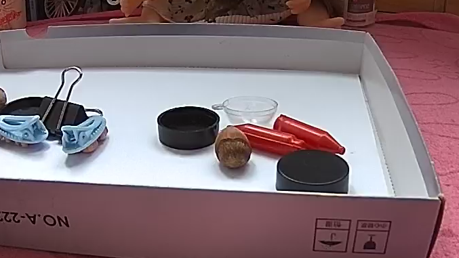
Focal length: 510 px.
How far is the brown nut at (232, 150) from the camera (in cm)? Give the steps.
Physical span ≈ 2.0 cm
Edge pixels: (222, 129), (241, 167)
Span in the image = √((241 − 222)² + (167 − 129)²) = 42 px
Depth = focal length × physical span ÷ span in the image = 510 × 2.0 ÷ 42 = 24.3 cm
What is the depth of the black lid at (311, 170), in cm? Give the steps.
Physical span ≈ 3.2 cm
Edge pixels: (276, 169), (348, 172)
Span in the image = √((348 − 276)² + (172 − 169)²) = 72 px
Depth = focal length × physical span ÷ span in the image = 510 × 3.2 ÷ 72 = 22.7 cm
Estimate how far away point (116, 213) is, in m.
0.172
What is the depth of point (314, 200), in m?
0.165
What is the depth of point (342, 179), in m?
0.221
